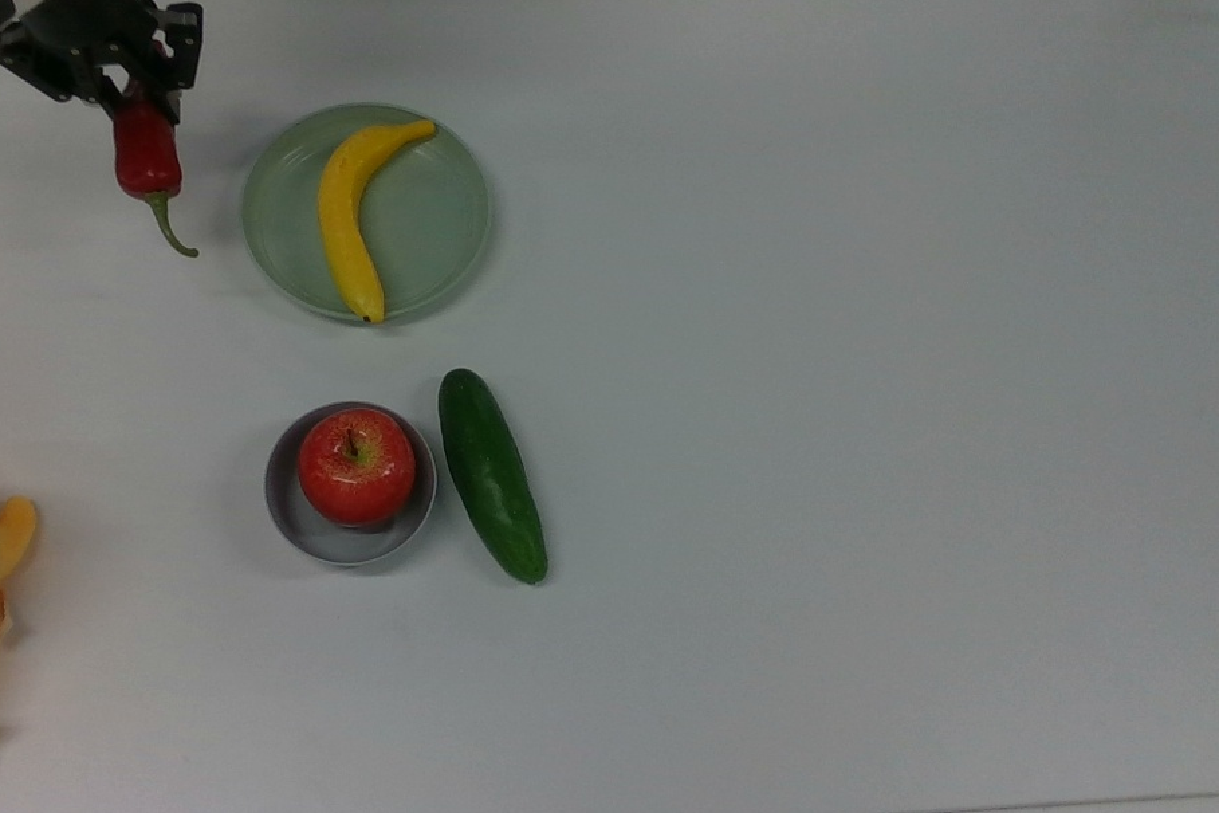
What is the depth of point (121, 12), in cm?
72.8
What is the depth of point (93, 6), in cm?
70.6
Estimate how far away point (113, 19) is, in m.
0.72
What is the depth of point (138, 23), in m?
0.75
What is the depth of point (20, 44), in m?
0.78
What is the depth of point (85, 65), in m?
0.78
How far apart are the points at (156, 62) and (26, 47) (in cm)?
8.5
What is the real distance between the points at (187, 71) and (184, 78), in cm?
0.9
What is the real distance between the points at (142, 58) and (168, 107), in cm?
5.1
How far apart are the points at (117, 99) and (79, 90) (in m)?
0.04
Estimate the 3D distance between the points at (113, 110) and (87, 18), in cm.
13.8
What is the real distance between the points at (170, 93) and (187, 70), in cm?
3.7
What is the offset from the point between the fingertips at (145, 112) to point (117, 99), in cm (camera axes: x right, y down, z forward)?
-1.8, -0.7, -0.8
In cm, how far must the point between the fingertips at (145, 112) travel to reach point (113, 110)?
2.6
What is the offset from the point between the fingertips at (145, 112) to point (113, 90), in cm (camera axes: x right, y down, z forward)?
-1.9, -1.2, -1.5
